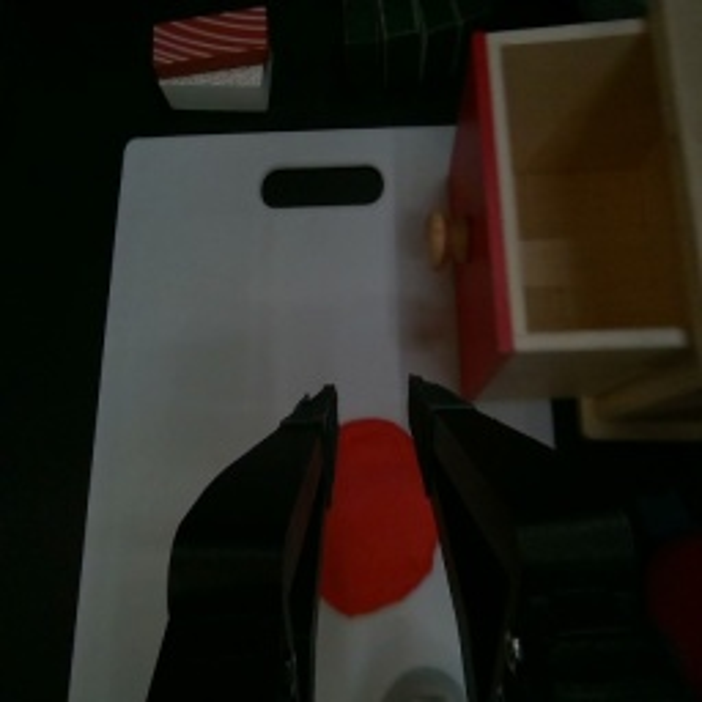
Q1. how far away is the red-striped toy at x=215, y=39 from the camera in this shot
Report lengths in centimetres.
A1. 29.4 cm

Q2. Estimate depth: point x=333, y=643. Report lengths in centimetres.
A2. 23.7 cm

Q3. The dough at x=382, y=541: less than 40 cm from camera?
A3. Yes

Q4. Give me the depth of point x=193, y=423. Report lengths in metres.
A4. 0.266 m

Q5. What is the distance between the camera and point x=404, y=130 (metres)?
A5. 0.302 m

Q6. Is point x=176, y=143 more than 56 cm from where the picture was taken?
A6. No

